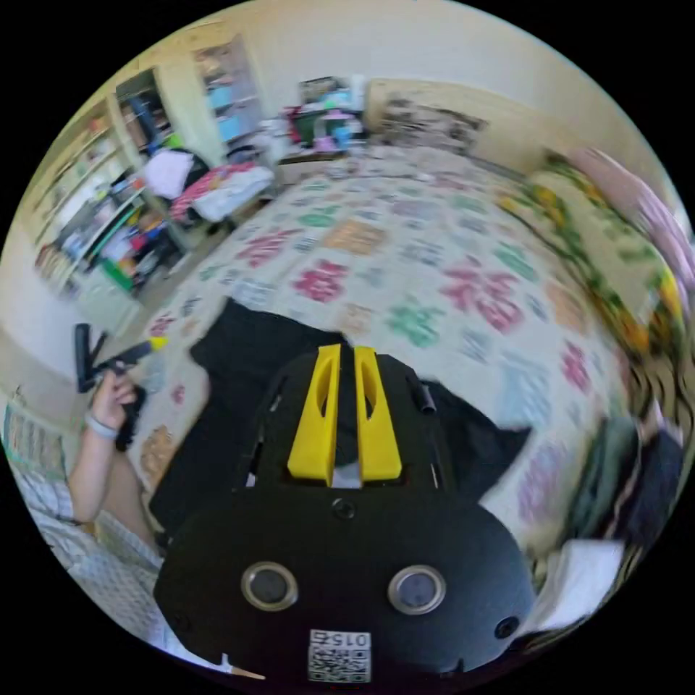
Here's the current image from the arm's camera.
camera depth of the spot at (x=203, y=200) (cm): 77.9
point-to-point distance the spot at (x=473, y=327)–the spot at (x=278, y=188) (cm): 202.6
more distant of the spot at (x=301, y=268) / the spot at (x=278, y=188): spot at (x=278, y=188)
